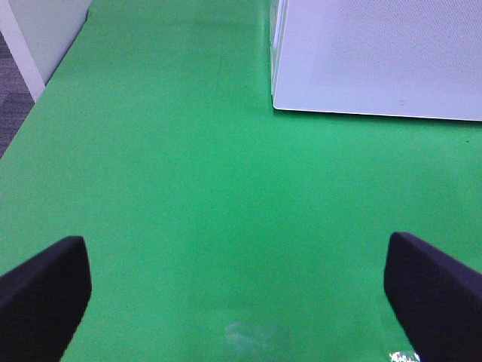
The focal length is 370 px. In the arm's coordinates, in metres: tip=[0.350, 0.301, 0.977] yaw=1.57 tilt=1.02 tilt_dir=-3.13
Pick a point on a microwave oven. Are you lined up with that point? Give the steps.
Microwave oven: at (376, 53)
Where the gripper would land if it went straight down: below the image
Error right in the image ≈ 0.165 m
Error up in the image ≈ 0.330 m
Image right, in the arm's axes = (cos(yaw), sin(yaw)) = (cos(1.57), sin(1.57)) = (0.001, 1.000)
Image up, in the arm's axes = (-sin(yaw), cos(yaw)) = (-1.000, 0.001)
Move = error right × image right + error up × image up = 0.165 × (0.001, 1.000) + 0.330 × (-1.000, 0.001) = (-0.330, 0.165) m
New position = tip + move = (0.350, 0.301) + (-0.330, 0.165) = (0.020, 0.466) m
Length of the move = √((-0.330)² + 0.165²) = 0.369 m
Lined up (within 0.02 m)? 0.369 ≥ 0.02, so no
